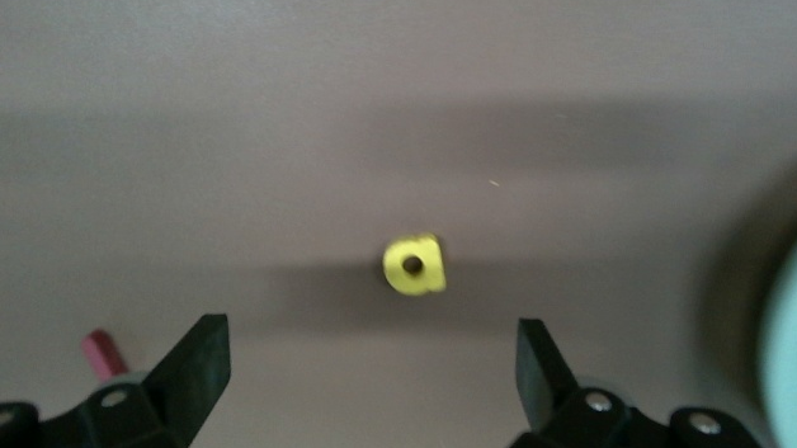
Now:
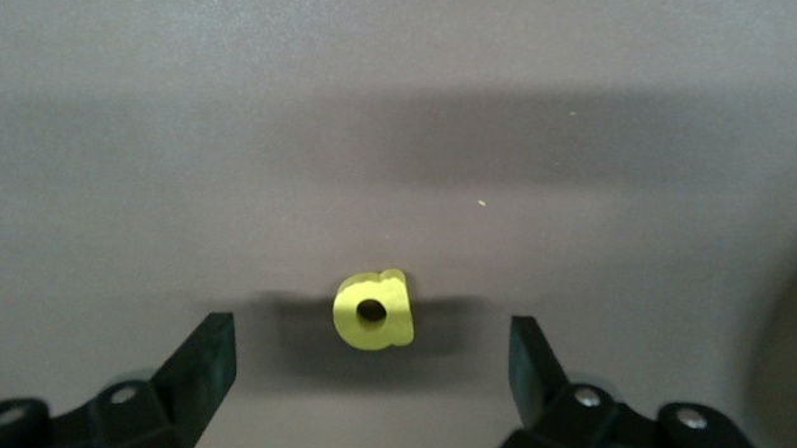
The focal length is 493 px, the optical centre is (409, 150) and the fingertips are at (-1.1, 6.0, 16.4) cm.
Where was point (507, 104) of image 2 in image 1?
[511, 109]
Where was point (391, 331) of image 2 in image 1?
[429, 281]
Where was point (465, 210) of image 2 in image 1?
[483, 188]
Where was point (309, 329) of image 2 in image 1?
[363, 279]
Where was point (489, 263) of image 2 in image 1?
[502, 228]
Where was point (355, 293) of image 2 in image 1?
[400, 250]
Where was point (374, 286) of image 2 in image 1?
[414, 245]
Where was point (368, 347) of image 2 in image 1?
[411, 292]
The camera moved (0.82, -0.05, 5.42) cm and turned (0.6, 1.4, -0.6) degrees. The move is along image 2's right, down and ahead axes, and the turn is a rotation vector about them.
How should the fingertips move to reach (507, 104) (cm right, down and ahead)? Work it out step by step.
In image 1: (511, 109)
Lens distortion: small
Without the rotation = (511, 109) rotated by (-0.6, -1.4, 0.6) degrees = (499, 115)
Shift in y = 115 - 104 = 11 px
Pixels from centre = 115 - 150 = -35 px
Depth = (focal length × move down - pixels from centre × move ahead) / shift = (493 × (-0.05) - (-35) × 5.42) / 11 = (-24.65 - (-189.7)) / 11 = 165.05 / 11 = 15.0 cm
Right of the camera = (x - centre x) × depth / focal length = (507 - 409) × 15.0 / 493 = 3.0 cm
Down from the camera = (y - centre y) × depth / focal length = (104 - 150) × 15.0 / 493 = -1.4 cm
From the fingertips = (right, down, depth) - fingertips = (3.0, -1.4, 15.0) - (-1.1, 6.0, 16.4) = (4.1, -7.4, -1.4) cm
Between the fingers? no
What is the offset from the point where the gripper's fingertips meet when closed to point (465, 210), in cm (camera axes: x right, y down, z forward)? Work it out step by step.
In image 1: (483, 188)
Lens distortion: small
Without the rotation = (483, 188) rotated by (-0.6, -1.4, 0.6) degrees = (470, 194)
Shift in y = 194 - 210 = -16 px
Pixels from centre = 194 - 150 = 44 px
Depth = (focal length × move down - pixels from centre × move ahead) / shift = (493 × (-0.05) - 44 × 5.42) / (-16) = (-24.65 - 238.48) / (-16) = -263.13 / (-16) = 16.4 cm
Right of the camera = (x - centre x) × depth / focal length = (465 - 409) × 16.4 / 493 = 1.9 cm
Down from the camera = (y - centre y) × depth / focal length = (210 - 150) × 16.4 / 493 = 2.0 cm
From the fingertips = (right, down, depth) - fingertips = (1.9, 2.0, 16.4) - (-1.1, 6.0, 16.4) = (3.0, -4.0, 0.0) cm
Between the fingers? no
